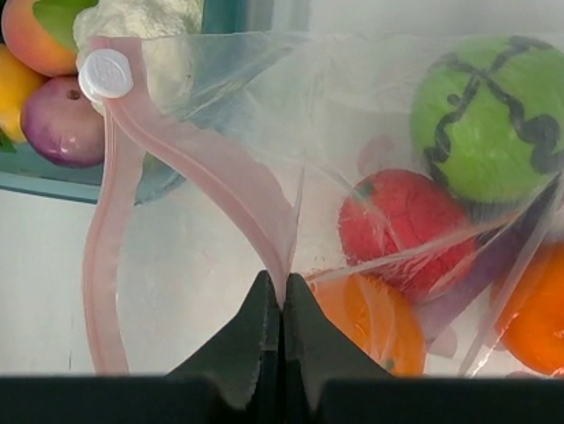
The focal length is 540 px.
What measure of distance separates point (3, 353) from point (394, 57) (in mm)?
467

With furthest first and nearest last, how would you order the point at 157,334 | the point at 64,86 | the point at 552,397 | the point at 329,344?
the point at 157,334 > the point at 64,86 > the point at 329,344 > the point at 552,397

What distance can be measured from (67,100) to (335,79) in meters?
0.200

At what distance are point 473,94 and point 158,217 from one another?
0.899ft

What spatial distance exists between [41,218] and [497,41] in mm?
414

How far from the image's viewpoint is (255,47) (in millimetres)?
366

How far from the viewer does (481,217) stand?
0.278 meters

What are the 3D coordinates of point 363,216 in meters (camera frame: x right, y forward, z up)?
(0.043, 0.281, -0.002)

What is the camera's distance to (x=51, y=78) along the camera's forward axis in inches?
17.07

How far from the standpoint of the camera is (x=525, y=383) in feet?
0.111

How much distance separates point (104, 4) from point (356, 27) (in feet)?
0.560

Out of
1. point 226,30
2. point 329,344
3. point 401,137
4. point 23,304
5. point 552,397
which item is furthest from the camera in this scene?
point 23,304

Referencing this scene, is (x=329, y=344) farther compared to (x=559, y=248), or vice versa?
(x=559, y=248)

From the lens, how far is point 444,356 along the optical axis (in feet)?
1.088

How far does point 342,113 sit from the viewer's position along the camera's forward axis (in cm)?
37.3

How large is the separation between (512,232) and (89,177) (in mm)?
290

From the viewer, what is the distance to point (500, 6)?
33.2cm

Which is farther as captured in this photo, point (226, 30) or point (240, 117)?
point (240, 117)

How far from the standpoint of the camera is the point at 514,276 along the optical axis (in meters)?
0.290

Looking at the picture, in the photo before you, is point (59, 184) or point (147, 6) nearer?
point (147, 6)

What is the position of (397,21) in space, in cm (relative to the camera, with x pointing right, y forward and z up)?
(7.7, 35.8, 12.8)

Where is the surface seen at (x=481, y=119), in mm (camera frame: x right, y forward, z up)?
(99, 263, 46)

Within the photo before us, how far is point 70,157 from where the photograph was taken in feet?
1.313
